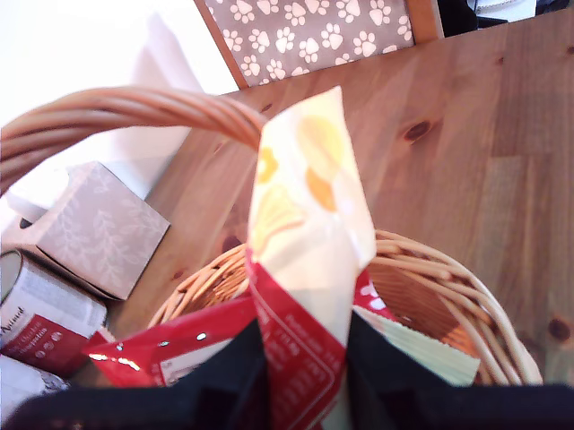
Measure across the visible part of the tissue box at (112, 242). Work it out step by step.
Actual size: about 12.5 cm
Edges: (52, 207), (148, 263)
Size in the image = sqrt((148 - 52)^2 + (263 - 207)^2) = 111 px
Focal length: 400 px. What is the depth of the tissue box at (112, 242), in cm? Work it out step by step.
Distance = focal length * actual size / size in the image = 400 * 12.5 / 111 = 45.0 cm
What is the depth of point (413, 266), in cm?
19.0
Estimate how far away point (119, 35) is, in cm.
58.6
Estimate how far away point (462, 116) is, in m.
0.398
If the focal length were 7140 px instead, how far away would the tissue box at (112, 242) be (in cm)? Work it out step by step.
Distance = focal length * actual size / size in the image = 7140 * 12.5 / 111 = 804.1 cm
